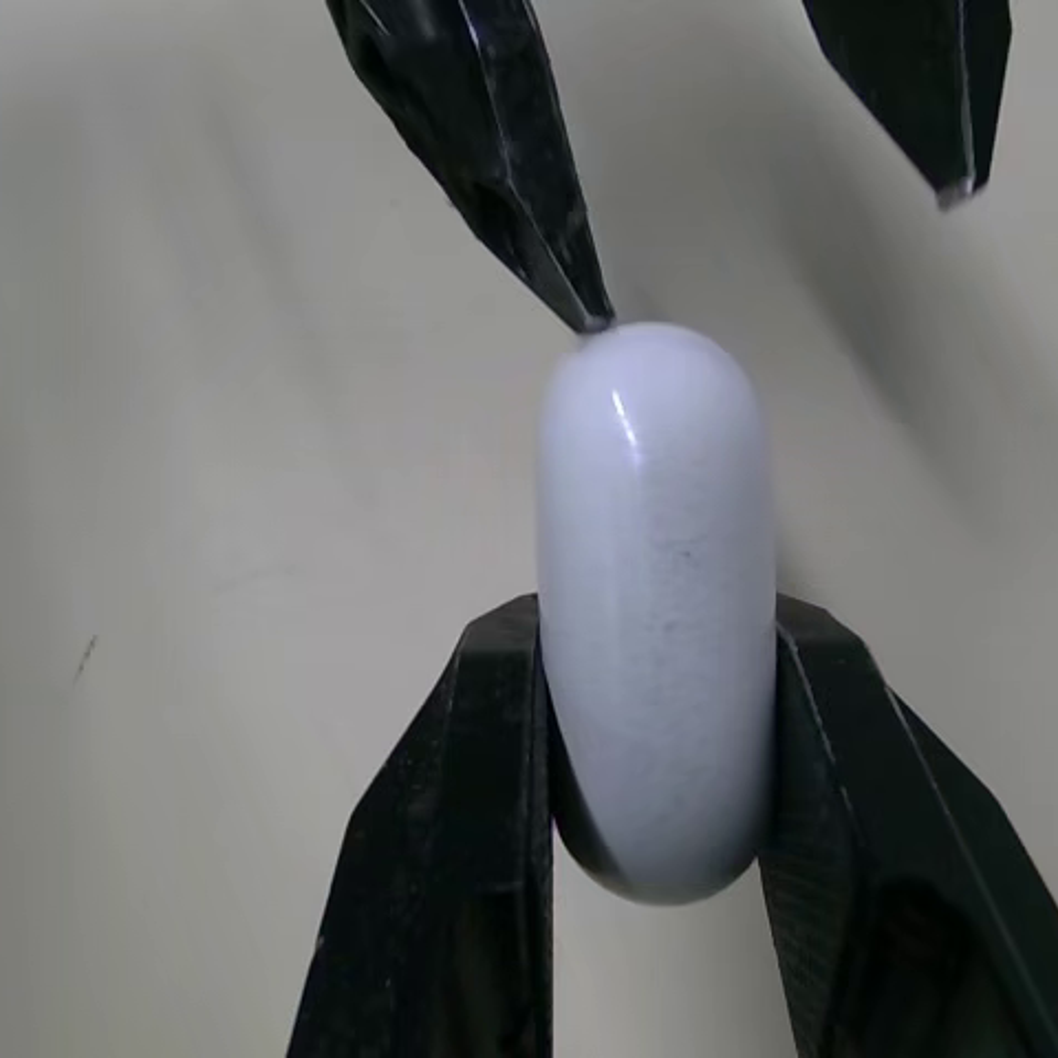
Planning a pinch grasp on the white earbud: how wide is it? 19 mm.
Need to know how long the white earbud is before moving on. 49 mm.
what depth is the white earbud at 67 mm.
